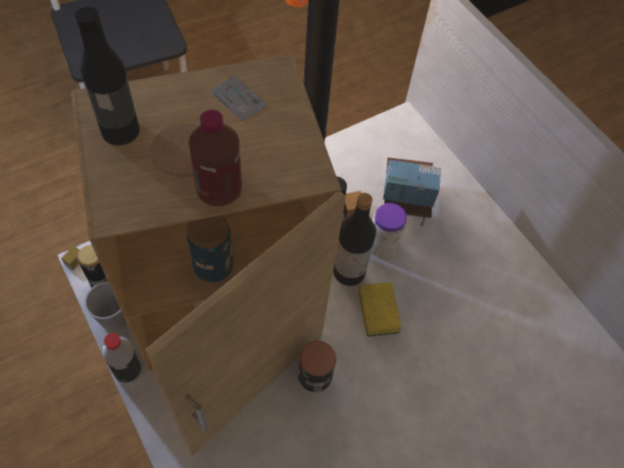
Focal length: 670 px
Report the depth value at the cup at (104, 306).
approx. 1.47 metres
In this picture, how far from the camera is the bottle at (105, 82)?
approx. 0.93 metres
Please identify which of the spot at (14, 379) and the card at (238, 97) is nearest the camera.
the card at (238, 97)
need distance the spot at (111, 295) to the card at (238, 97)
approx. 0.59 metres
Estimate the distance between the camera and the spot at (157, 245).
approx. 1.27 metres
